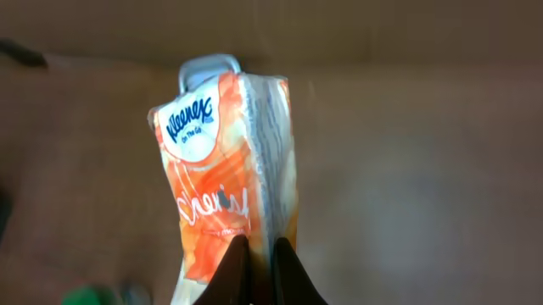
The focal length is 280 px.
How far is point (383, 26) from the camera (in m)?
0.327
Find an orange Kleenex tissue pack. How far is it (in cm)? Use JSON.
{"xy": [223, 127], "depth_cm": 9.1}
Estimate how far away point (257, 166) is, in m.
0.087
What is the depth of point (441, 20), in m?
0.306
